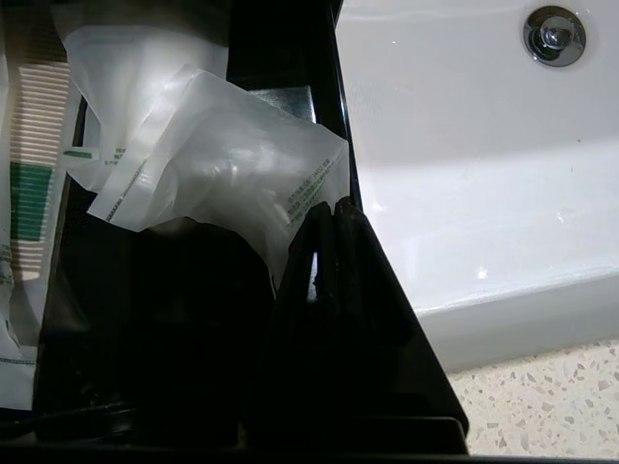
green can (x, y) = Not in the image
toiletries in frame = Yes
